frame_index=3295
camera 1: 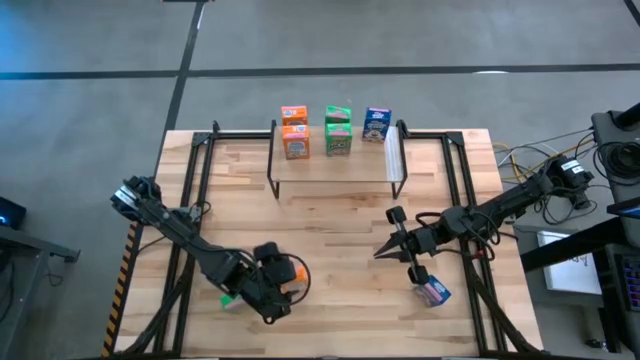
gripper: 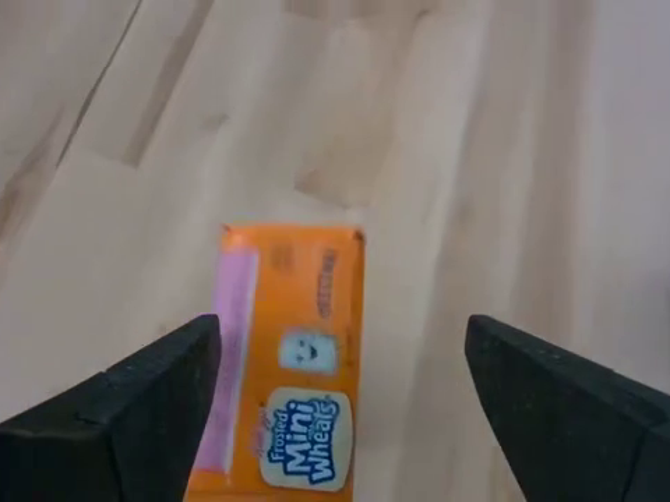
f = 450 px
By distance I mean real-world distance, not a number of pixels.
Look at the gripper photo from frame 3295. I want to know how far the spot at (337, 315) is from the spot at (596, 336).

20.6 cm

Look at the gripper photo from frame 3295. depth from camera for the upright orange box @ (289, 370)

10.4 cm

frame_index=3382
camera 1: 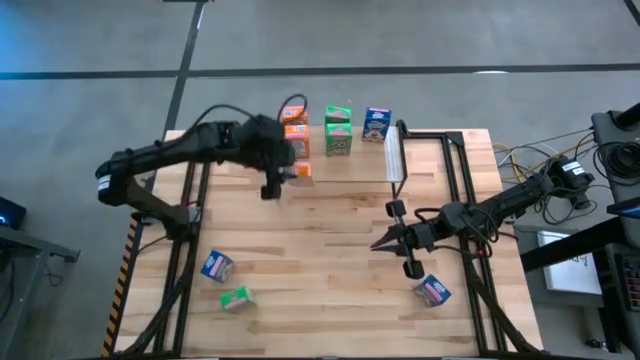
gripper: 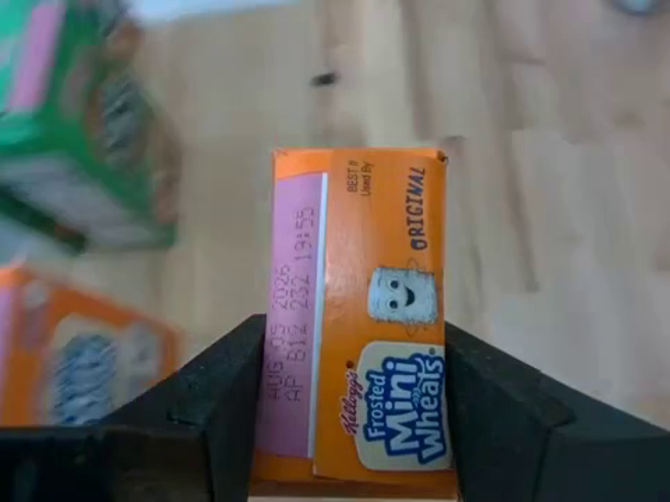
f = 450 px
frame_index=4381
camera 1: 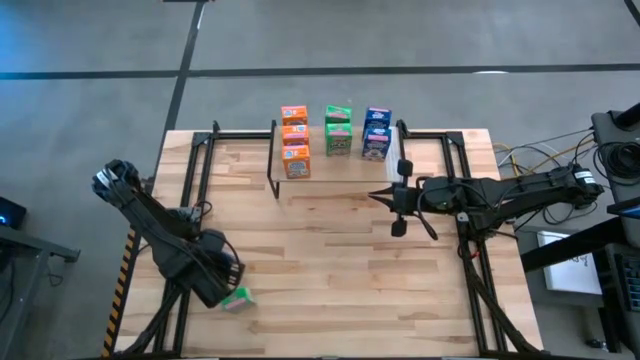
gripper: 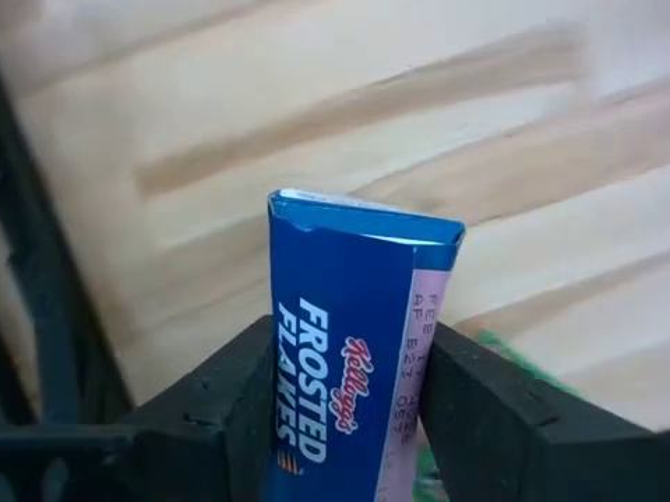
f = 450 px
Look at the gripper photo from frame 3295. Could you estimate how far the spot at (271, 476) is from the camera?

9.8 cm

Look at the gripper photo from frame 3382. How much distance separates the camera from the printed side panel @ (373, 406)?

8.1 cm

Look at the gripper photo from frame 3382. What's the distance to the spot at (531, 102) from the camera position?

43.7 cm

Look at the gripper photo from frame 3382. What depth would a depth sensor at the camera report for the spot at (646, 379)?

34.8 cm

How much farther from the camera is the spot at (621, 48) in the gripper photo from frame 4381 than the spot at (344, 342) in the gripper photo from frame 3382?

15.1 cm

